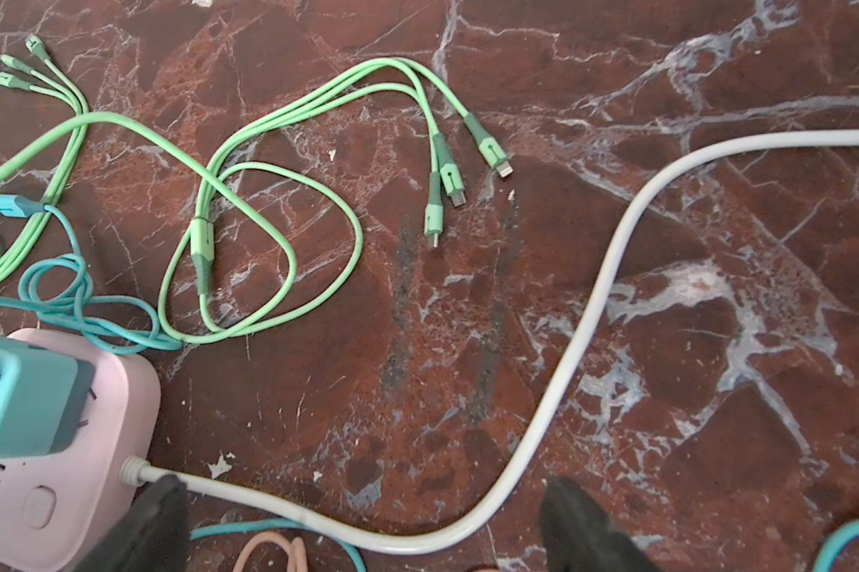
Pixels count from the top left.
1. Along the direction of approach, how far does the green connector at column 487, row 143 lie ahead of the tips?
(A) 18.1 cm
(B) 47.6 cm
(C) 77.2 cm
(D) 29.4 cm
A
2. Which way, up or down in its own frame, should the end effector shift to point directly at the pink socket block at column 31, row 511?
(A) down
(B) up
A
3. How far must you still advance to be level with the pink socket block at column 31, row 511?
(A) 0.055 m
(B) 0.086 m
B
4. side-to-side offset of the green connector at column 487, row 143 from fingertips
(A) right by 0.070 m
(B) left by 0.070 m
A
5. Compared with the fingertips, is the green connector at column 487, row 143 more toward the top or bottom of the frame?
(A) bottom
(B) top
B
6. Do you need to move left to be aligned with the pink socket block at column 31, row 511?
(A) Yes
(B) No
A
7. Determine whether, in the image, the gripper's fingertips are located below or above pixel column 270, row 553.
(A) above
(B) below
A
